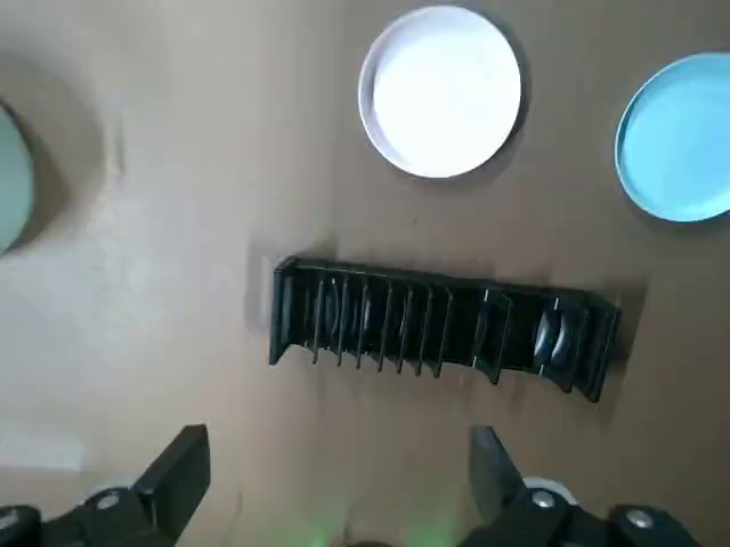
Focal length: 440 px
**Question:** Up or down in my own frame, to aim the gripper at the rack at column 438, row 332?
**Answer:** Down

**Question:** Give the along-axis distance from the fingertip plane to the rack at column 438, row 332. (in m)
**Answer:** 0.402m

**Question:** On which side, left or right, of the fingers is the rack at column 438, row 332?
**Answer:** Right

